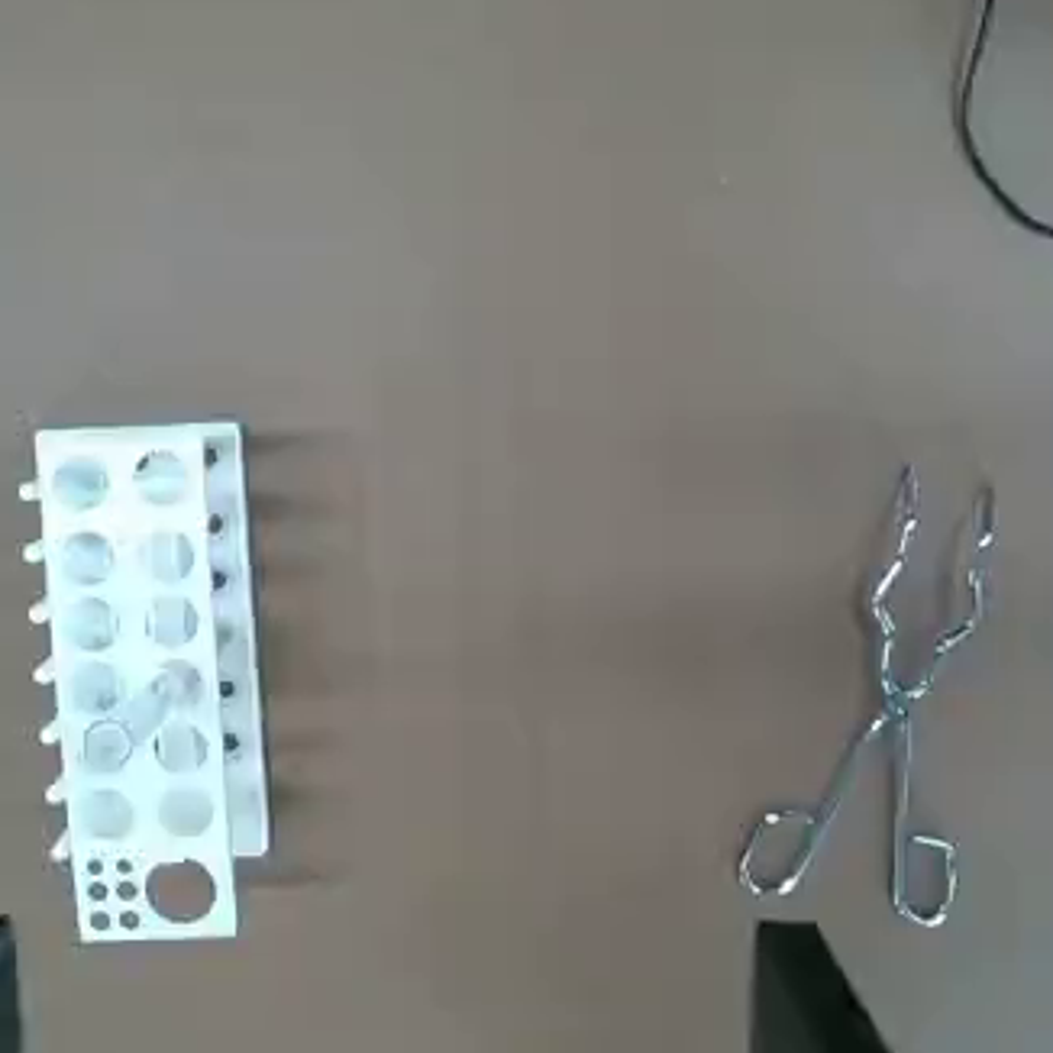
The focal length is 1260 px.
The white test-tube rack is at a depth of 21.1 inches.
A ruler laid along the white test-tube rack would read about 8.8 inches.
